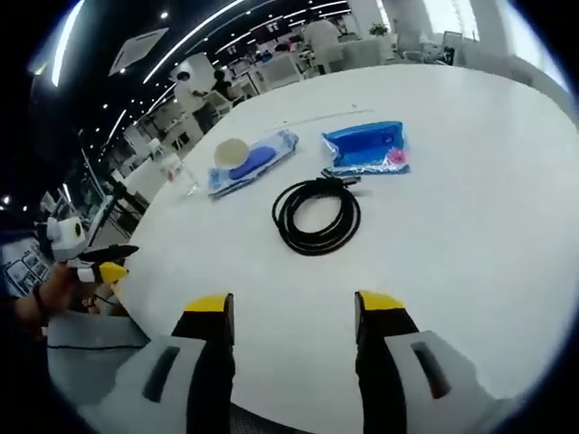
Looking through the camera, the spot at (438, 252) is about 15.3 cm away.
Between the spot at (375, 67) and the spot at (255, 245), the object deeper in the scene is the spot at (375, 67).
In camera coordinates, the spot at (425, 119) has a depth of 28.7 cm.
